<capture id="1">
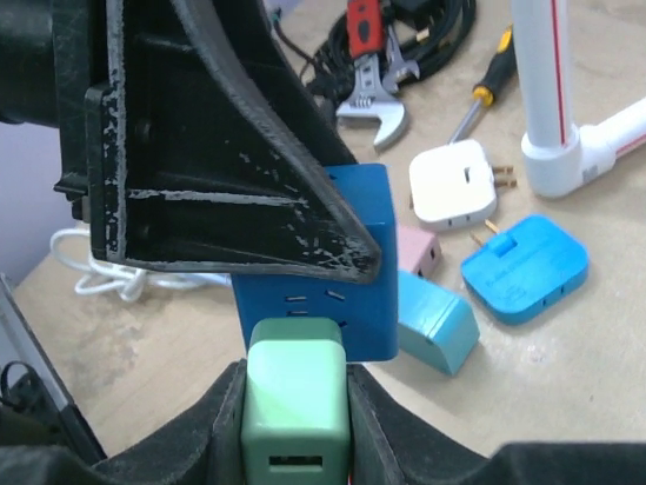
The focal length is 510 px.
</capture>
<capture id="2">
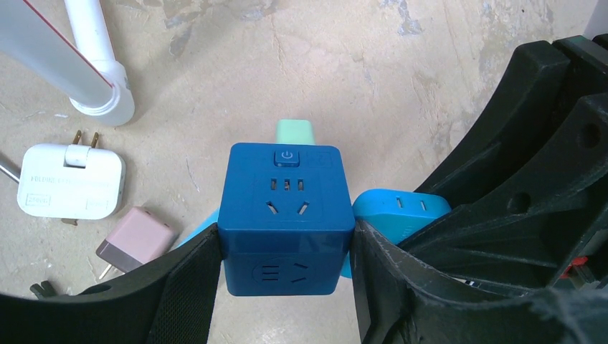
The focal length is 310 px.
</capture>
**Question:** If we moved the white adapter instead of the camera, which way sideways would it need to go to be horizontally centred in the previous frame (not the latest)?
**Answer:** Left.

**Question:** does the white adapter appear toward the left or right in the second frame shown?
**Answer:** Left.

